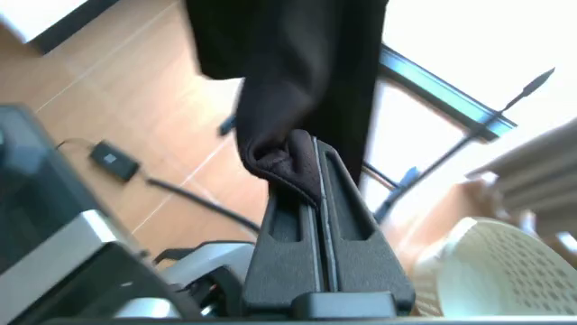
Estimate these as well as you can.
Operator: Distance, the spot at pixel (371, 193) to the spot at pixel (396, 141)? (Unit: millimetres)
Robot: Around 246 mm.
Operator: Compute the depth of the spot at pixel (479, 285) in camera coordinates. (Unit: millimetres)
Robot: Around 984 mm.
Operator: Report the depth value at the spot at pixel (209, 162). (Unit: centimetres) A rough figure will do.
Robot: Around 123 cm.
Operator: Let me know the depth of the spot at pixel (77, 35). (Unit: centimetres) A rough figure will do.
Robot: Around 148 cm.
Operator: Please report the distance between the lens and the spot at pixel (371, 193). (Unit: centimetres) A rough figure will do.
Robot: Around 116 cm.
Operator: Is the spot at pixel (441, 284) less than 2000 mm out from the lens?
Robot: Yep.
